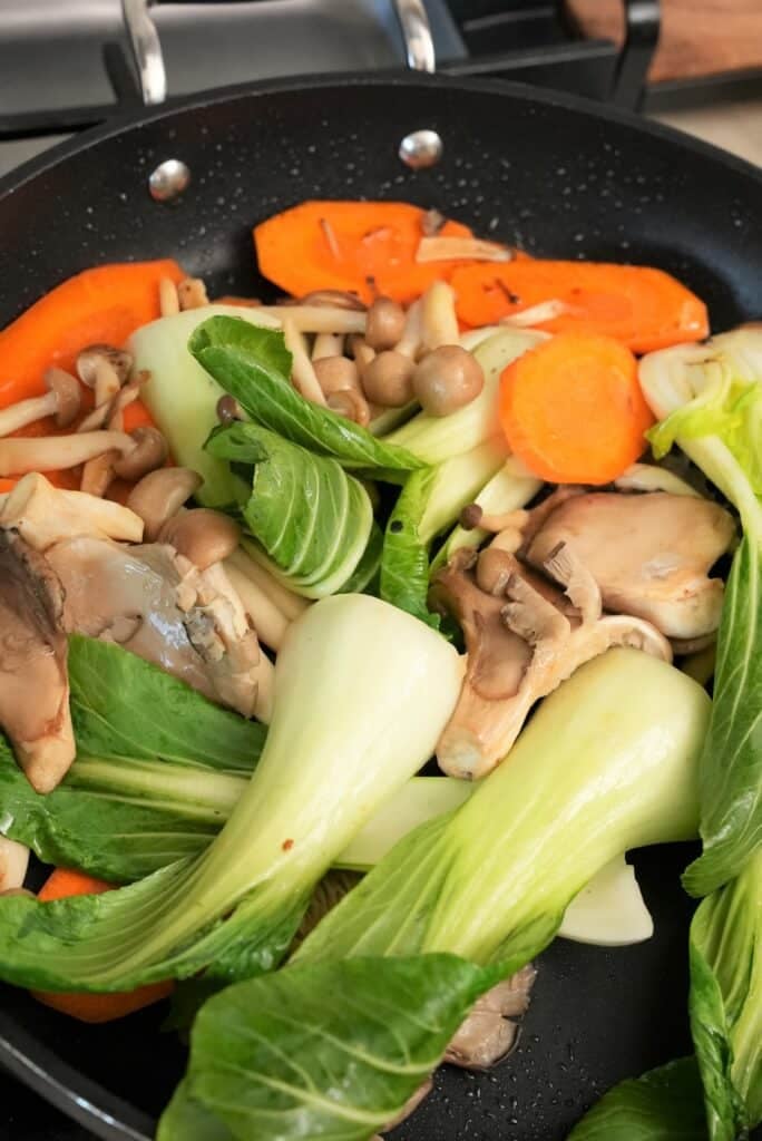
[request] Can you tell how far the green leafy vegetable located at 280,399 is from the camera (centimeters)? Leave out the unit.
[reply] 47.3
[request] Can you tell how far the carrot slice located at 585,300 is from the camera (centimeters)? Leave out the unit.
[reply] 57.5
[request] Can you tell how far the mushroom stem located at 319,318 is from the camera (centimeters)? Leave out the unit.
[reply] 54.6
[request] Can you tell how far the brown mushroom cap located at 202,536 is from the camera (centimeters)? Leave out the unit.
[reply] 47.3
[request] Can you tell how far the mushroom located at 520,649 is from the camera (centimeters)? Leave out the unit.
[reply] 47.5
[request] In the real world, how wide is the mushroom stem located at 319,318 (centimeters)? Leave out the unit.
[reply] 0.8
